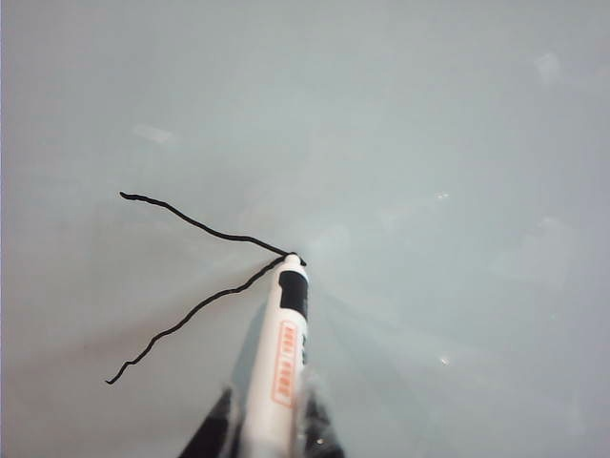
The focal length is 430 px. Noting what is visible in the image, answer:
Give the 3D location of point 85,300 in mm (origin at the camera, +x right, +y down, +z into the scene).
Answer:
(-139, 45, 268)

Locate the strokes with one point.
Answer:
(194, 310)

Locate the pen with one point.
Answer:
(281, 372)

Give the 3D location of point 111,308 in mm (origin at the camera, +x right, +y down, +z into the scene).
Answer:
(-120, 49, 264)

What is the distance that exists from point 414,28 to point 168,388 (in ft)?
0.798

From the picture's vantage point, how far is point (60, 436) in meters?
0.306

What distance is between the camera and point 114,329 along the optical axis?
0.267 meters

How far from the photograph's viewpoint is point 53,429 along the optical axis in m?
0.306

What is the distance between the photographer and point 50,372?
294 millimetres

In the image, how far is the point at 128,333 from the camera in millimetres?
266

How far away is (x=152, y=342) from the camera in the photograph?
0.264 metres

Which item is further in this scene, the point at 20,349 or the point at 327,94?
the point at 20,349

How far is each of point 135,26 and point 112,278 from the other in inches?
5.58

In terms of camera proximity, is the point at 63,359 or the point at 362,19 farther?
the point at 63,359

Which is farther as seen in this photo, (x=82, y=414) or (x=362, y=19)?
(x=82, y=414)

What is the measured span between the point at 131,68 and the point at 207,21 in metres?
0.050

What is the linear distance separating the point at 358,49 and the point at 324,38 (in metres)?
0.018

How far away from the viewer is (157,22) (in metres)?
0.227

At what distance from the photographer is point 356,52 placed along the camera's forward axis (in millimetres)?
210
